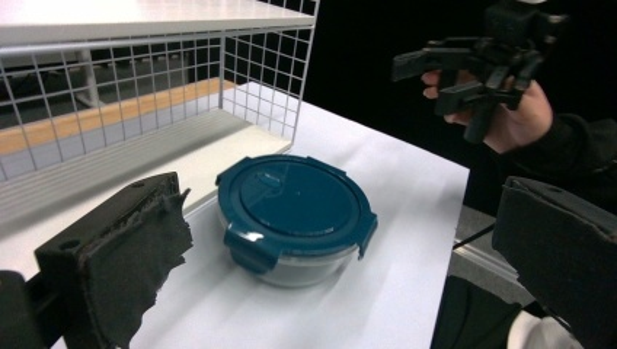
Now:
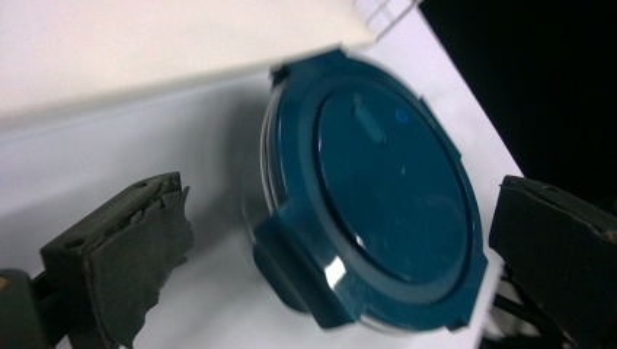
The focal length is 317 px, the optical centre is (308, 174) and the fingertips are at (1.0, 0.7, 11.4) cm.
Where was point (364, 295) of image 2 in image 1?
[283, 245]
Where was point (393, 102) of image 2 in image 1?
[285, 165]
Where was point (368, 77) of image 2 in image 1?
[267, 161]
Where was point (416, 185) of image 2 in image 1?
[309, 192]
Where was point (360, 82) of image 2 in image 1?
[261, 165]
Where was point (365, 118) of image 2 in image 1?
[268, 179]
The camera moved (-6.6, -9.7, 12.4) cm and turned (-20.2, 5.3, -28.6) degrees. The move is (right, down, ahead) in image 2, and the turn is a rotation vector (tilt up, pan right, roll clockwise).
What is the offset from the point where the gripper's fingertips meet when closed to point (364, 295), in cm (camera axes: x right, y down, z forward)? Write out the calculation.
Same point in image 1: (283, 245)
Lens distortion: small
Without the rotation = (283, 245) rotated by (20.2, -5.3, 28.6) degrees = (251, 108)
Disparity in y = 108 − 295 = -187 px
Pixels from centre = 108 − 174 = -66 px
Depth = (focal length × move down − pixels from centre × move ahead) / disparity = (317 × (-9.7) − (-66) × 12.4) / (-187) = (-3074.9 − (-818.4)) / (-187) = -2256.5 / (-187) = 12.1 cm
Right of the camera = (x − centre x) × depth / focal length = (364 − 308) × 12.1 / 317 = 2.1 cm
Down from the camera = (y − centre y) × depth / focal length = (295 − 174) × 12.1 / 317 = 4.6 cm
Offset = (right, down, depth) − fingertips = (2.1, 4.6, 12.1) − (1.0, 0.7, 11.4) = (1.1, 3.9, 0.7) cm
Would the fingertips close on that exact spot? no
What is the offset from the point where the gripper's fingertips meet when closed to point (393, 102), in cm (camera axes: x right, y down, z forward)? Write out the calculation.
Same point in image 1: (285, 165)
Lens distortion: small
Without the rotation = (285, 165) rotated by (20.2, -5.3, 28.6) degrees = (290, 32)
Disparity in x = 290 − 393 = -103 px
Pixels from centre = 290 − 308 = -18 px
Depth = (focal length × move right − pixels from centre × move ahead) / disparity = (317 × (-6.6) − (-18) × 12.4) / (-103) = (-2092.2 − (-223.2)) / (-103) = -1869 / (-103) = 18.1 cm
Right of the camera = (x − centre x) × depth / focal length = (393 − 308) × 18.1 / 317 = 4.9 cm
Down from the camera = (y − centre y) × depth / focal length = (102 − 174) × 18.1 / 317 = -4.1 cm
Offset = (right, down, depth) − fingertips = (4.9, -4.1, 18.1) − (1.0, 0.7, 11.4) = (3.9, -4.8, 6.7) cm
Would the fingertips close on that exact spot? no
